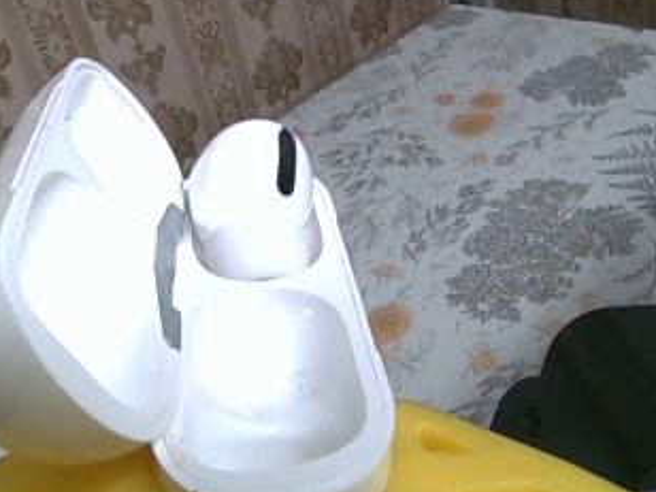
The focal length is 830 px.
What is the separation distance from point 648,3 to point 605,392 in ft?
2.546

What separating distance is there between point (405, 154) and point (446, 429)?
61.1cm

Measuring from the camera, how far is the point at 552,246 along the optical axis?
0.561 m

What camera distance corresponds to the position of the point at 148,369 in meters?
0.072

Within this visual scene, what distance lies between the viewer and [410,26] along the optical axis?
3.058 ft

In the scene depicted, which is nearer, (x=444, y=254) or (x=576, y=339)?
(x=576, y=339)

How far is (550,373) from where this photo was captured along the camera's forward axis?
17.8 centimetres

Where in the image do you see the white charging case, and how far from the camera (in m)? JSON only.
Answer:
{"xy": [284, 429], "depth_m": 0.075}

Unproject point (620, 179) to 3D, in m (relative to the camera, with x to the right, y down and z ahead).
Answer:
(0.206, -0.048, 0.603)

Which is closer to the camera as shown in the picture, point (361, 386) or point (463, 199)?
point (361, 386)

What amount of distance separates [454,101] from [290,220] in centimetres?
66.9

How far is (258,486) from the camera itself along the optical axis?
0.067 meters

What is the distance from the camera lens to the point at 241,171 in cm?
9.6

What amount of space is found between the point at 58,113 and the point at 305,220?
0.099 ft

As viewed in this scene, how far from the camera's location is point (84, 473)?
7.2 cm

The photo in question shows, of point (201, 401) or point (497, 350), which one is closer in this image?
point (201, 401)

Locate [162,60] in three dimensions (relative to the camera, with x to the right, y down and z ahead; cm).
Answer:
(-14.5, -16.3, 71.0)

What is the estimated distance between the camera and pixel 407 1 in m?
0.919
